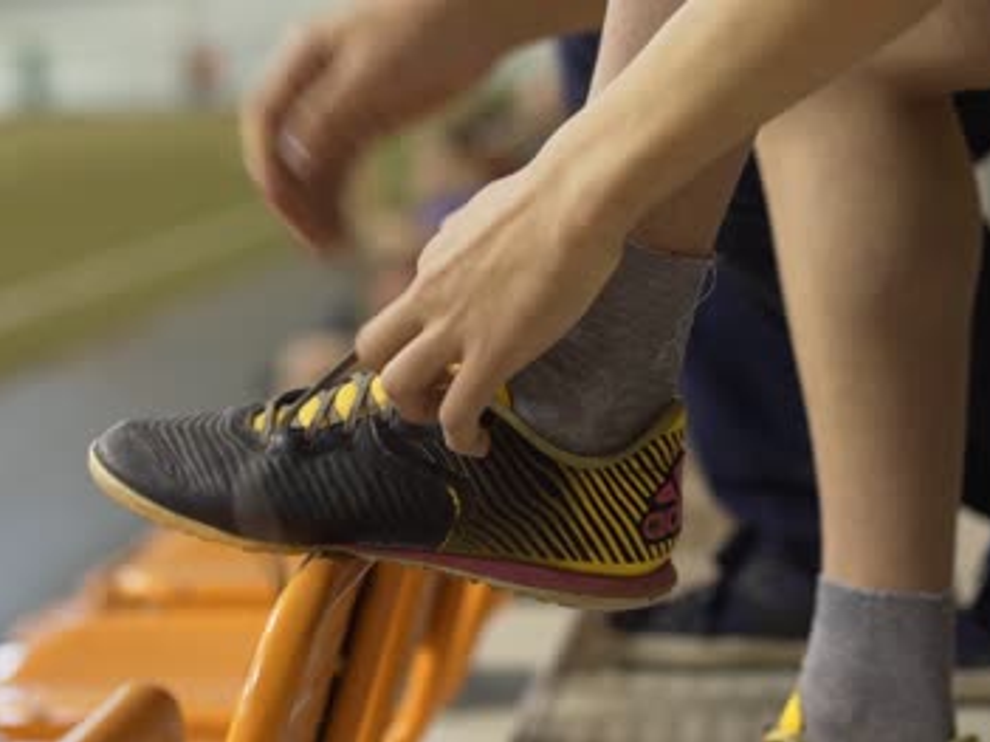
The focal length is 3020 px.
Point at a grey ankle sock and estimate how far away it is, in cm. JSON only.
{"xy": [616, 356], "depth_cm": 135.0}
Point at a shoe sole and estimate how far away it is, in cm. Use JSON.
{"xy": [427, 560], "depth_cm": 137.4}
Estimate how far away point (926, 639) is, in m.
1.45
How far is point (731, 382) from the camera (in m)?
1.96
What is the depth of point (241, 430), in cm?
138.8
